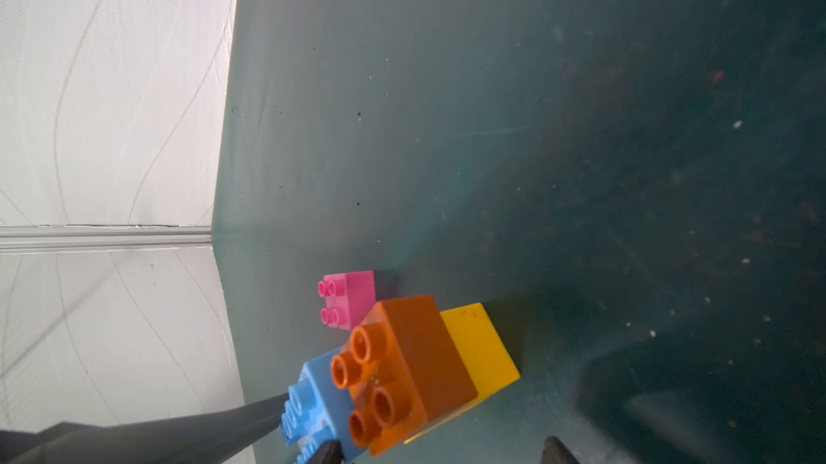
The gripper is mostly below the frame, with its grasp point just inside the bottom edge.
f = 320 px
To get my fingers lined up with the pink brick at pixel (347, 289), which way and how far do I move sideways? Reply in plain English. It's 5.1 cm to the left.
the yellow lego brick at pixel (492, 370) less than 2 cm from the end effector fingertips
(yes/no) no
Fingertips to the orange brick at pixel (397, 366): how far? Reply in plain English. The fingertips are 3.4 cm from the orange brick at pixel (397, 366).
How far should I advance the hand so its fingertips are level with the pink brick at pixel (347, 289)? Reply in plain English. 10.3 cm ahead.
